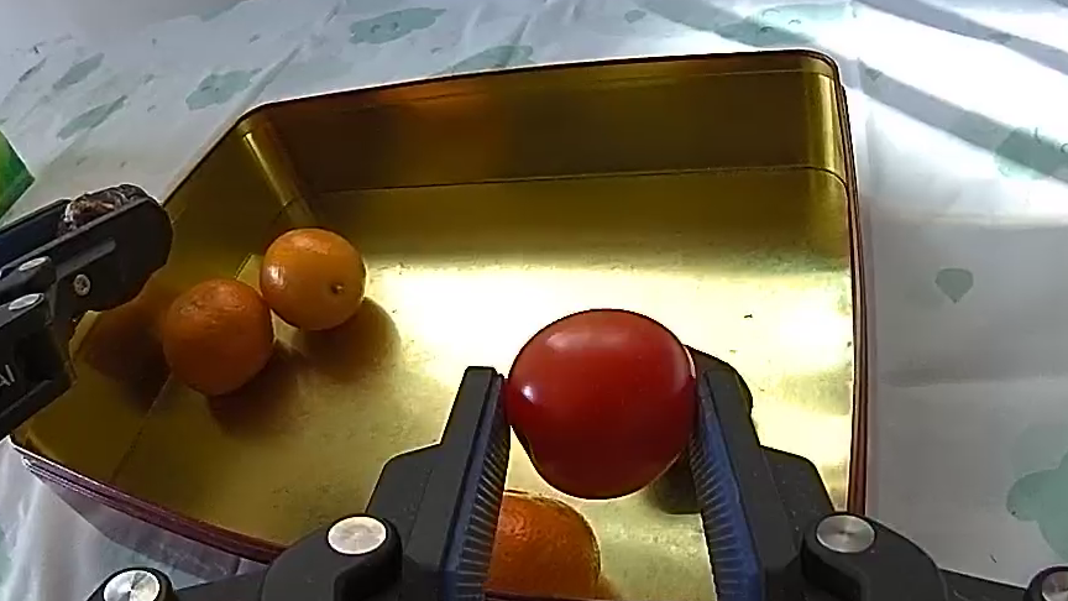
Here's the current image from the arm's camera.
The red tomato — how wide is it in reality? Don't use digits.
Three centimetres

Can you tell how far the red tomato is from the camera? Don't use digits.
Eleven centimetres

